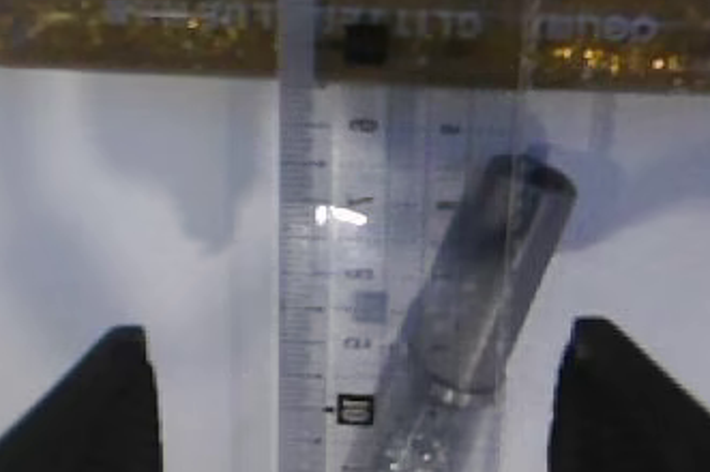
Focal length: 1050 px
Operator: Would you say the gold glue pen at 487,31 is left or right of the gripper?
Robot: right
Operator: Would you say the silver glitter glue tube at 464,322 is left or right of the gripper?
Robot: right
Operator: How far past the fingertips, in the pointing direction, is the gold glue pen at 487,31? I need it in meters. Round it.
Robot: about 0.02 m
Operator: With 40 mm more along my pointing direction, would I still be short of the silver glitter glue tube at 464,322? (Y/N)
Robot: N
